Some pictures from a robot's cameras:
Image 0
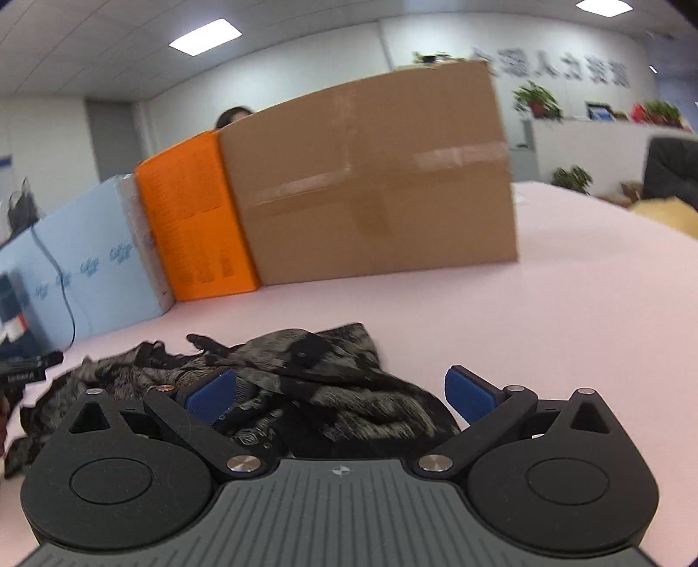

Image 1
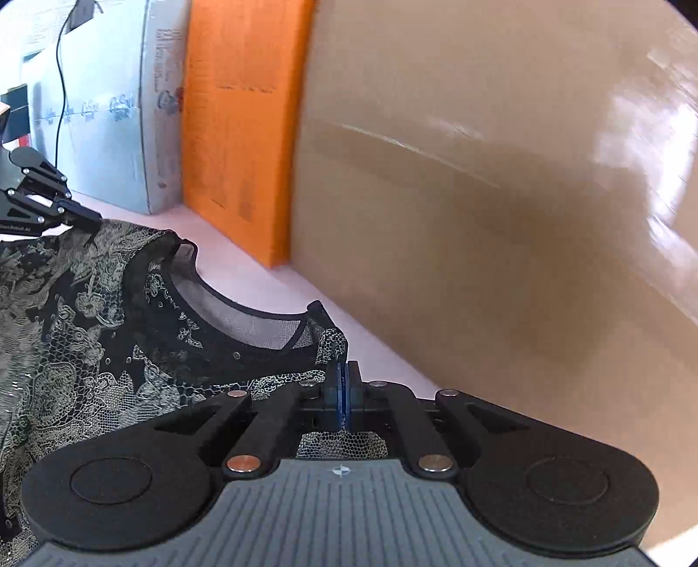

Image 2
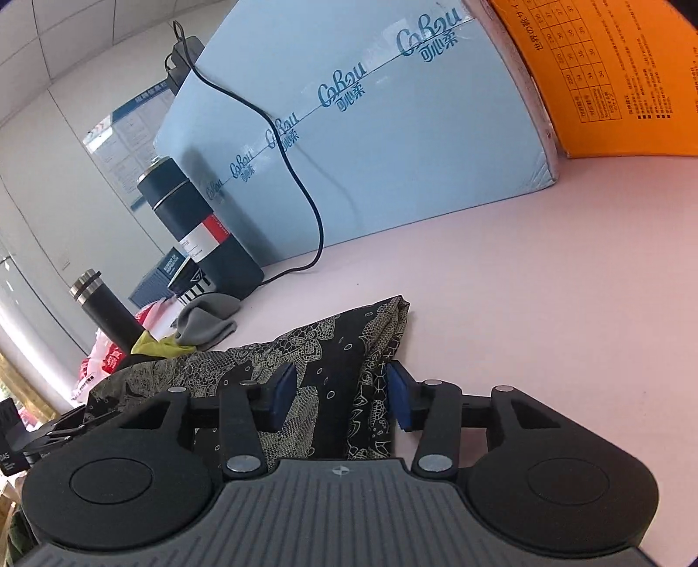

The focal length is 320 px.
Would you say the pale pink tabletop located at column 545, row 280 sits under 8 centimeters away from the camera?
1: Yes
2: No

2

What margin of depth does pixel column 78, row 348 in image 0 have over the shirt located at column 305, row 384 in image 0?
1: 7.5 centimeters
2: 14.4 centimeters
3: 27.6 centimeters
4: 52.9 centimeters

3

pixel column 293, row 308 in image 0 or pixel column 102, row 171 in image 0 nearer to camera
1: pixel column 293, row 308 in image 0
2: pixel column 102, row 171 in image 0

1

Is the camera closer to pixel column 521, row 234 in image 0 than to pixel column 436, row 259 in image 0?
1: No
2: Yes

1

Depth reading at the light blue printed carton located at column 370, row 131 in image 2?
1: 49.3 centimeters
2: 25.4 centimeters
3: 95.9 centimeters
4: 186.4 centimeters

2

